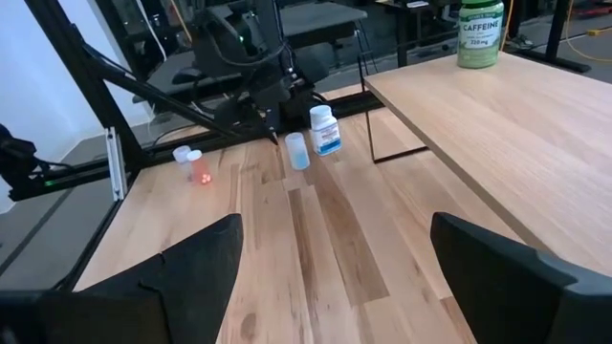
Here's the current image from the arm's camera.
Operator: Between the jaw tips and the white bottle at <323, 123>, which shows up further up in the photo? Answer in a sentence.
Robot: In the photo, the white bottle at <323, 123> appears further up.
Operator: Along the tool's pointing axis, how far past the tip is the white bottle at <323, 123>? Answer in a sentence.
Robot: Along where the gripper points, the separation between its tips and the white bottle at <323, 123> is 44.2cm.
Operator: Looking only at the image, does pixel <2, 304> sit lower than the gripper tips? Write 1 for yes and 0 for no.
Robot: 1.
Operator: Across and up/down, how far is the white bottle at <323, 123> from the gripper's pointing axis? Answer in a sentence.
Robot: To line the gripper up with the white bottle at <323, 123> in its own frame, it should move 0.9cm to the right and 5.4cm down.
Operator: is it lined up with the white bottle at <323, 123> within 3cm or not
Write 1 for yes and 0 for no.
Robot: 0
